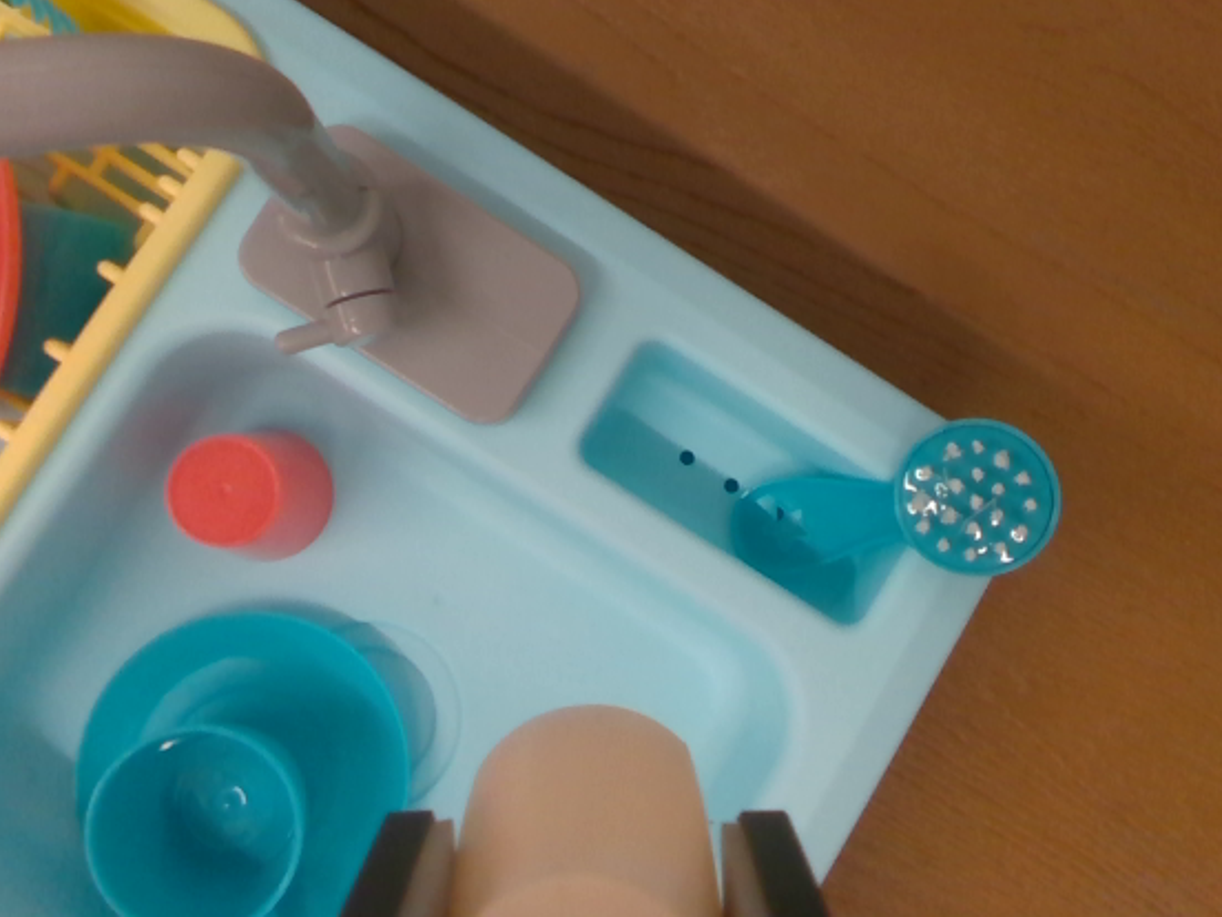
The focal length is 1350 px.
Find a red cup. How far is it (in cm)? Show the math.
Pixel: (251, 492)
Edge pixels: (250, 433), (250, 554)
Apparent size = 554 - 433 = 121 px
Physical size ≈ 3.4 cm
Depth = focal length × physical size / apparent size = 1350 × 3.4 / 121 = 37.9 cm
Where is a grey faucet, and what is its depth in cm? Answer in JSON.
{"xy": [330, 253], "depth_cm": 31.5}
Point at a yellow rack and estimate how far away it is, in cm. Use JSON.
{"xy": [107, 337], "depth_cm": 35.9}
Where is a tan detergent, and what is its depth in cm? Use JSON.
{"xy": [589, 811], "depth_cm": 13.8}
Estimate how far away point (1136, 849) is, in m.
0.465
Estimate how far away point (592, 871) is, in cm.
12.3
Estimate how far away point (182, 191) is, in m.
0.364
